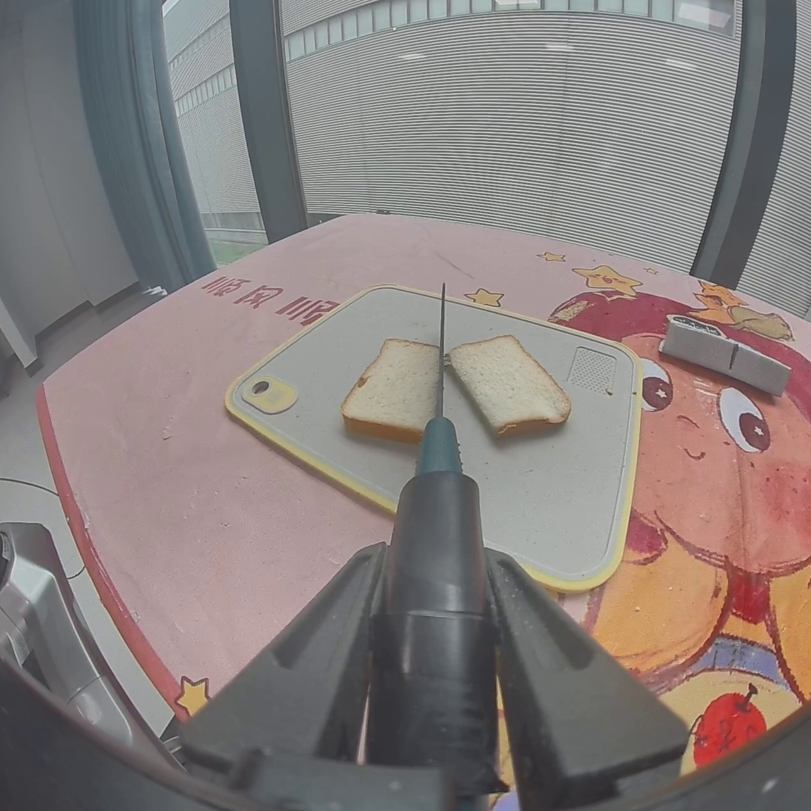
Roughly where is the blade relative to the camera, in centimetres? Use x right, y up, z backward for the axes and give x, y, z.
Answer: (0.3, 1.9, -21.1)
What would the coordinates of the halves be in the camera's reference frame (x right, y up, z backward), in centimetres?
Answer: (-2.5, -0.4, -19.2)
